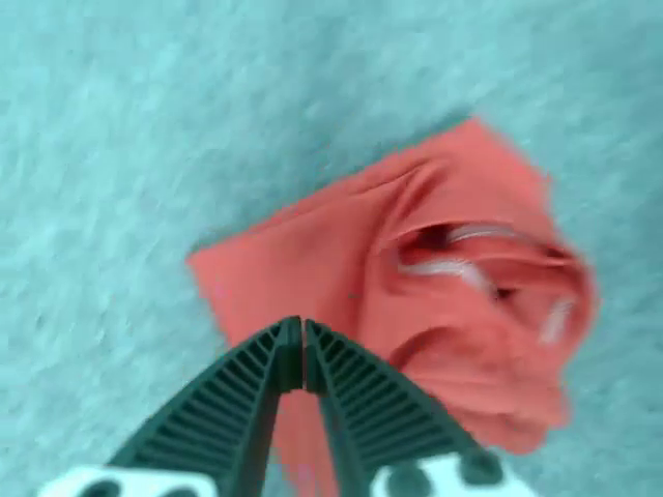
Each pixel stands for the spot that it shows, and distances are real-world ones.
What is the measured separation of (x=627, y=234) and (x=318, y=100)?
146mm

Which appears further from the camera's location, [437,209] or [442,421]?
[437,209]

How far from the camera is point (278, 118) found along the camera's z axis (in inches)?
7.95

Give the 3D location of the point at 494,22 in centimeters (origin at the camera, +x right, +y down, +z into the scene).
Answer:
(7.5, -9.6, 20.6)

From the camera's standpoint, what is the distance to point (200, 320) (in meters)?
0.201

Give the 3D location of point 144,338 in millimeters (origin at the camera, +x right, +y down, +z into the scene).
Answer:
(-75, 41, 201)

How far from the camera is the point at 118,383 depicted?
20.2 centimetres

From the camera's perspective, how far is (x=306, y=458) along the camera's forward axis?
200 millimetres

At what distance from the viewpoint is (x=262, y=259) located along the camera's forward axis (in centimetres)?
19.8

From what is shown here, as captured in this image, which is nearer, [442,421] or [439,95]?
[442,421]

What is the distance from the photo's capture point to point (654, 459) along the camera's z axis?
207 millimetres

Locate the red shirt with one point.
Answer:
(435, 281)

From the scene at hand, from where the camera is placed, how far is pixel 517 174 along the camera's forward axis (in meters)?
0.201

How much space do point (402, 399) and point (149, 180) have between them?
0.150m

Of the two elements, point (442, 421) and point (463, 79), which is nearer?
point (442, 421)

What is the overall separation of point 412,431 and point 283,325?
0.166 ft

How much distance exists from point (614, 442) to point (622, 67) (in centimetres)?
16.5

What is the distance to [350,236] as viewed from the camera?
19.8 centimetres
